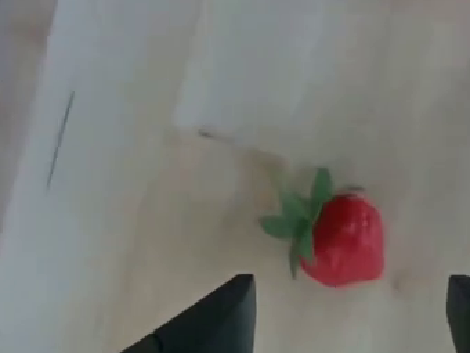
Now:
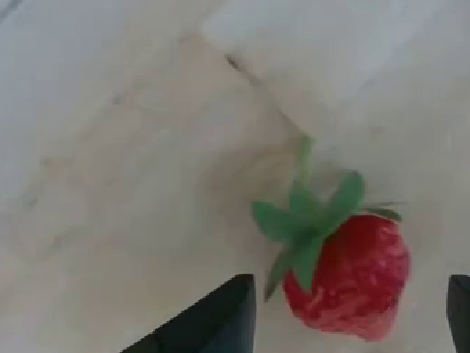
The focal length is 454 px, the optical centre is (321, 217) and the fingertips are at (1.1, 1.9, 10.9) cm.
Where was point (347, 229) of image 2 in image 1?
[327, 212]
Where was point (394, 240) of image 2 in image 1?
[364, 205]
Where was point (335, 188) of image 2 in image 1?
[311, 185]
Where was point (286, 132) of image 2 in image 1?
[259, 161]
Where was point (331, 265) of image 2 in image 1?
[325, 241]
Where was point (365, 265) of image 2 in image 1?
[351, 230]
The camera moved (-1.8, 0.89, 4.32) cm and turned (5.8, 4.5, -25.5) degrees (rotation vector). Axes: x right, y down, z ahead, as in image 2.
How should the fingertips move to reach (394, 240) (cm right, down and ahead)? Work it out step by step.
Match in image 1: (364, 205)
Lens distortion: small
Corrected for the turn = (364, 205) rotated by (-5.8, -4.5, 25.5) degrees = (320, 261)
Shift in x = 320 - 394 = -74 px
Pixels from centre = 320 - 321 = -1 px
Depth = (focal length × move right - pixels from centre × move ahead) / shift = (454 × (-1.8) - (-1) × 4.32) / (-74) = (-817.2 - (-4.32)) / (-74) = -812.88 / (-74) = 11.0 cm
Right of the camera = (x - centre x) × depth / focal length = (394 - 321) × 11.0 / 454 = 1.8 cm
Down from the camera = (y - centre y) × depth / focal length = (240 - 217) × 11.0 / 454 = 0.6 cm
Offset = (right, down, depth) - fingertips = (1.8, 0.6, 11.0) - (1.1, 1.9, 10.9) = (0.7, -1.3, 0.1) cm
Would the fingertips close on that exact spot? maybe
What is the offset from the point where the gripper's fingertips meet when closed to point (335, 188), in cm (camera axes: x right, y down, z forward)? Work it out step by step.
Match in image 1: (311, 185)
Lens distortion: small
Corrected for the turn = (311, 185) rotated by (-5.8, -4.5, 25.5) degrees = (281, 220)
Shift in x = 281 - 335 = -54 px
Pixels from centre = 281 - 321 = -40 px
Depth = (focal length × move right - pixels from centre × move ahead) / shift = (454 × (-1.8) - (-40) × 4.32) / (-54) = (-817.2 - (-172.8)) / (-54) = -644.4 / (-54) = 11.9 cm
Right of the camera = (x - centre x) × depth / focal length = (335 - 321) × 11.9 / 454 = 0.4 cm
Down from the camera = (y - centre y) × depth / focal length = (188 - 217) × 11.9 / 454 = -0.8 cm
Offset = (right, down, depth) - fingertips = (0.4, -0.8, 11.9) - (1.1, 1.9, 10.9) = (-0.7, -2.7, 1.0) cm
Would the fingertips close on that exact spot? no
